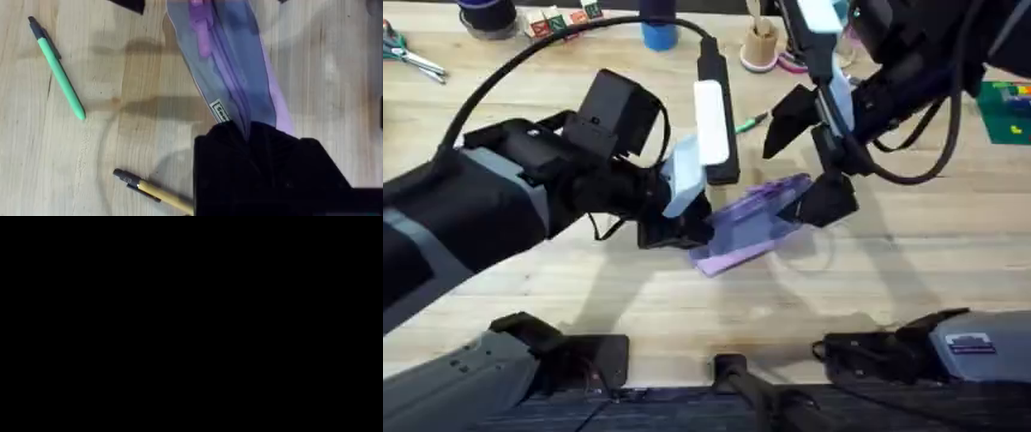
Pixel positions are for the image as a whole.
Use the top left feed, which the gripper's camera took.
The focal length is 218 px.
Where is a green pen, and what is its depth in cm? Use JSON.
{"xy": [58, 69], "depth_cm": 26.6}
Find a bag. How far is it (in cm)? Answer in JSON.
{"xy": [230, 66], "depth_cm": 18.5}
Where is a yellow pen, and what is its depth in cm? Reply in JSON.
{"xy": [156, 192], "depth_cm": 25.1}
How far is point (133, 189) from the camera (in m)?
0.252
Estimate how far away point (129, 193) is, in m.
0.259
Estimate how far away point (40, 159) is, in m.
0.263
